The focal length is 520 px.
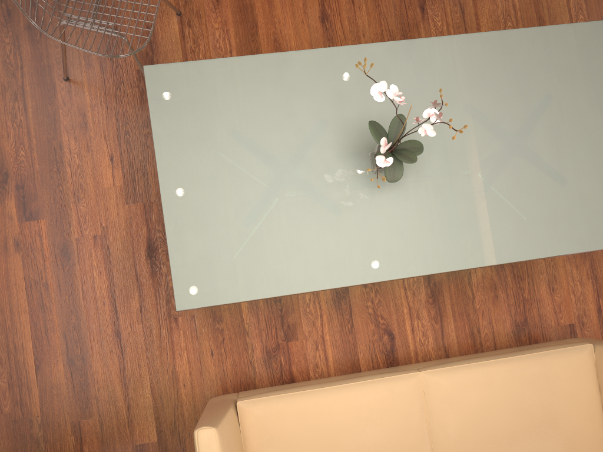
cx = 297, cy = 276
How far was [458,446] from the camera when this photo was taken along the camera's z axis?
83.3 inches

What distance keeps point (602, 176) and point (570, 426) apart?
1033mm

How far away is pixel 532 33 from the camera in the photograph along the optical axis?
210cm

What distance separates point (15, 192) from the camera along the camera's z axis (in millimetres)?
2428

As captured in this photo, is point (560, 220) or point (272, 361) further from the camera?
point (272, 361)

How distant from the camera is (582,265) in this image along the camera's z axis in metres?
2.65

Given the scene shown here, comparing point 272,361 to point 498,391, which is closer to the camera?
point 498,391

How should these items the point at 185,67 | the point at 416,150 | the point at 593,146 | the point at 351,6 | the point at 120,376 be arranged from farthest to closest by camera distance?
the point at 351,6 > the point at 120,376 > the point at 593,146 > the point at 185,67 > the point at 416,150

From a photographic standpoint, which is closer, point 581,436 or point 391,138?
point 391,138

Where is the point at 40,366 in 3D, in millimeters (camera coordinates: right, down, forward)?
(-1180, 416, 2387)

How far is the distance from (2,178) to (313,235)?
5.05 feet

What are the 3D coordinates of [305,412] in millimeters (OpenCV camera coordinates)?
(32, 538, 2058)

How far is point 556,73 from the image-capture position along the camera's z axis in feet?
6.89

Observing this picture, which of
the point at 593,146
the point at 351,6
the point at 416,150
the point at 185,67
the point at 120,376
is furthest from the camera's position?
the point at 351,6

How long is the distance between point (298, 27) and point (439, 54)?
0.86 meters

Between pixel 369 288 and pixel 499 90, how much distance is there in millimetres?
1034

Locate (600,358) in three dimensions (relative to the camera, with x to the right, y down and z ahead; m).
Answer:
(1.27, 0.34, 2.18)

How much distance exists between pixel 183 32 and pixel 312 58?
0.89 m

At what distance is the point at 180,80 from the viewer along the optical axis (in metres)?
1.96

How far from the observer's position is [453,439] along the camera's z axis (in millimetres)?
2116

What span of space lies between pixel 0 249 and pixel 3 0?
1196mm

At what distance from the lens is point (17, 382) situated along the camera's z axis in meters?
2.37

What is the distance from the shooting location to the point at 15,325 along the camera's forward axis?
2.39 meters
